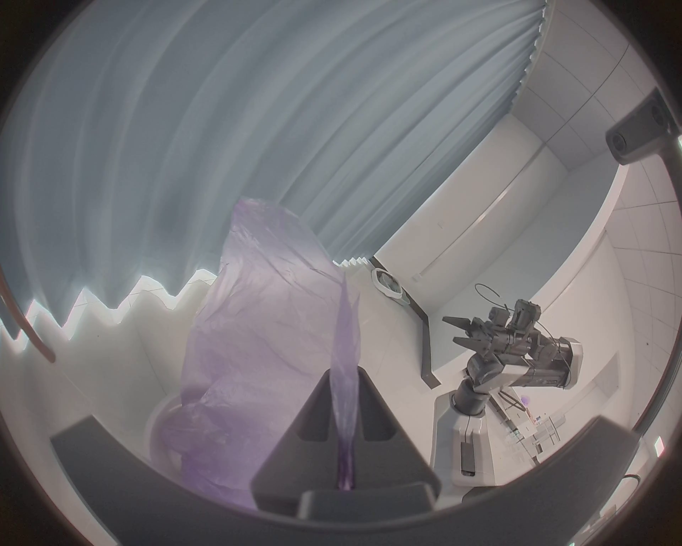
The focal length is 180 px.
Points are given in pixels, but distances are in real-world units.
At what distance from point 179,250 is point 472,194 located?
246.2 cm

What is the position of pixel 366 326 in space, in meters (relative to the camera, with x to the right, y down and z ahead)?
(0.168, 0.356, 1.214)

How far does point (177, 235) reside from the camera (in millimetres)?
391

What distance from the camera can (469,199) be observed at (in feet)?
5.677

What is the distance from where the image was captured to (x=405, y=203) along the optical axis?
145.0 cm

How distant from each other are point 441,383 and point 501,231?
1.775 metres

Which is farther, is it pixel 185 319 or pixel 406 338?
pixel 406 338

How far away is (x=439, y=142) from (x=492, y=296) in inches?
49.99

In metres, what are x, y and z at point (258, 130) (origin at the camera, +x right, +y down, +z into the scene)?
(-0.205, -0.355, 0.361)

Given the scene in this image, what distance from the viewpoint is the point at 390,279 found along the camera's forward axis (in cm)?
208.7

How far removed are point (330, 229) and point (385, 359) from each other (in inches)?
33.93

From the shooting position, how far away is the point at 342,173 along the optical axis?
2.276ft

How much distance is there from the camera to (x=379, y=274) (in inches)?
79.86

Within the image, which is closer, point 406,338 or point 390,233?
point 406,338

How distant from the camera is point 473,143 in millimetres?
1388

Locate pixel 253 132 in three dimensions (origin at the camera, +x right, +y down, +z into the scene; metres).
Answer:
(-0.209, -0.335, 0.346)

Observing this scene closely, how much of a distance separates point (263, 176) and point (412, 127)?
70.8 cm

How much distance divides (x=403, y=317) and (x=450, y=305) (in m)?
0.647

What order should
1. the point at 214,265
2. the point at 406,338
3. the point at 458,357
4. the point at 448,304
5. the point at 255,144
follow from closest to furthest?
the point at 255,144 → the point at 214,265 → the point at 458,357 → the point at 406,338 → the point at 448,304

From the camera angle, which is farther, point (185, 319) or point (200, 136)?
point (185, 319)

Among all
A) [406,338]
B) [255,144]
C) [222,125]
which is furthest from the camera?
[406,338]

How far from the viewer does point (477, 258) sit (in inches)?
71.54

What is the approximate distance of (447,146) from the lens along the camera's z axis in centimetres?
100.8
